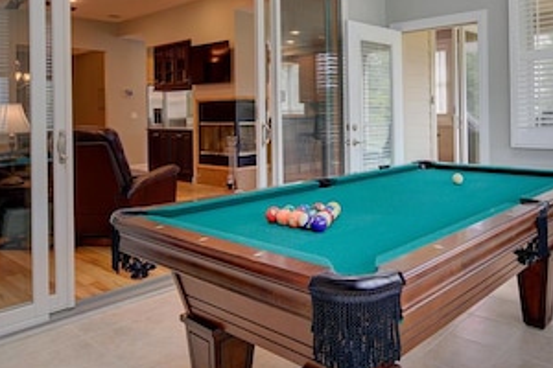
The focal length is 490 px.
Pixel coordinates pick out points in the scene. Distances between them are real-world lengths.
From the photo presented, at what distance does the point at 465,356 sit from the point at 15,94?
2663 millimetres

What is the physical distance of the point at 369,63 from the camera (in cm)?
454

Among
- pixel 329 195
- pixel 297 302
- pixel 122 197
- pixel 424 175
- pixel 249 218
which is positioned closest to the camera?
pixel 297 302

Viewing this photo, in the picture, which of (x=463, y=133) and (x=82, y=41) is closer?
(x=463, y=133)

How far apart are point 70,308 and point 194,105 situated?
4960 millimetres

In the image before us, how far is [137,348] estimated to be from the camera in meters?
2.68

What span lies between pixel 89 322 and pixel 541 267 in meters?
2.43

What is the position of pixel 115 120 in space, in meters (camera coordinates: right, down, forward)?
(-2.75, -1.19, 9.06)

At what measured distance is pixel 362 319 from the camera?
3.43 feet

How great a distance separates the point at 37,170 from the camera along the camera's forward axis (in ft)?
9.49

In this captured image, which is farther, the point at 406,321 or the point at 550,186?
the point at 550,186

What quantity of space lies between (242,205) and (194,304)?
0.48 meters

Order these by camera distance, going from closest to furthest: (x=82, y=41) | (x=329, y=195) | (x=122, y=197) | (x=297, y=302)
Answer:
(x=297, y=302)
(x=329, y=195)
(x=122, y=197)
(x=82, y=41)

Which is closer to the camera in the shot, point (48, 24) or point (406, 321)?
point (406, 321)

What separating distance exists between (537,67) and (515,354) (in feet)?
8.46

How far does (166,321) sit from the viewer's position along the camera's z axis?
9.81 ft

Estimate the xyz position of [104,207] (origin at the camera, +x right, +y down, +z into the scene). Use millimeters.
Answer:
(-1409, 149, 4490)

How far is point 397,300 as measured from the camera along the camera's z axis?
1074 mm

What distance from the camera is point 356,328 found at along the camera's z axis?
1.05 metres

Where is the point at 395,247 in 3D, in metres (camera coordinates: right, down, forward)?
(0.35, 0.18, 1.41)

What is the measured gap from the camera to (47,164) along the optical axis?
292cm

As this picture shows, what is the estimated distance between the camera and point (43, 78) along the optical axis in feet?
9.36

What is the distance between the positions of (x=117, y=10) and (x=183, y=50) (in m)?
1.24
